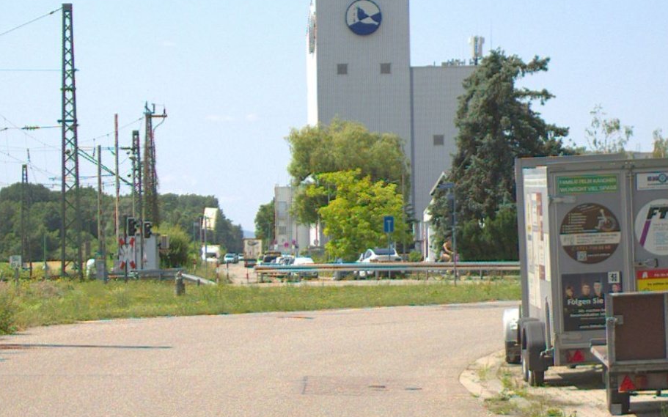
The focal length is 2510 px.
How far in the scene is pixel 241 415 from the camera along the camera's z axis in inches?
877

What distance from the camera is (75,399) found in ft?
79.6

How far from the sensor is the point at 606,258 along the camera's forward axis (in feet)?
87.1

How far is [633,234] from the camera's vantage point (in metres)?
26.5

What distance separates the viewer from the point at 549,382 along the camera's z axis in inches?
1065

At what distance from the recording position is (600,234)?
2647cm

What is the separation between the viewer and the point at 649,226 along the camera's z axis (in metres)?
26.5
